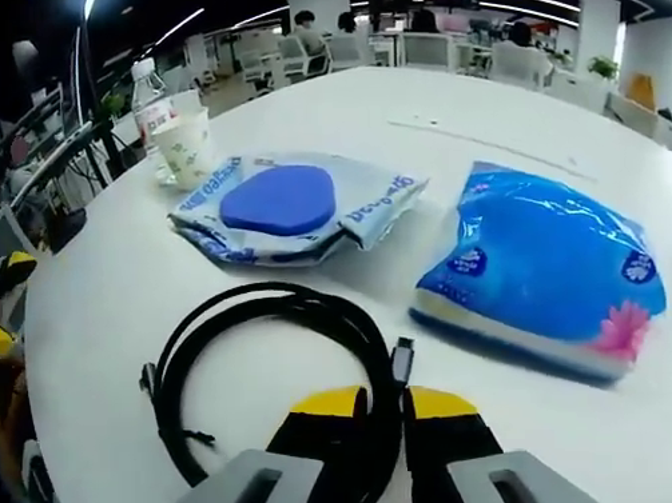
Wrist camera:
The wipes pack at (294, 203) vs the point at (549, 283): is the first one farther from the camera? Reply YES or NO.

YES.

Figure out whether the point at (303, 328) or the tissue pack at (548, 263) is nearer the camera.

The tissue pack at (548, 263).

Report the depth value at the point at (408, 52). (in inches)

Roughly 81.6in.

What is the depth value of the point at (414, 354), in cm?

Roughly 13.1cm.

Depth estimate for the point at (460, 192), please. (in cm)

Roughly 22.5cm.

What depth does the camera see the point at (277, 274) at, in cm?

Roughly 18.4cm.

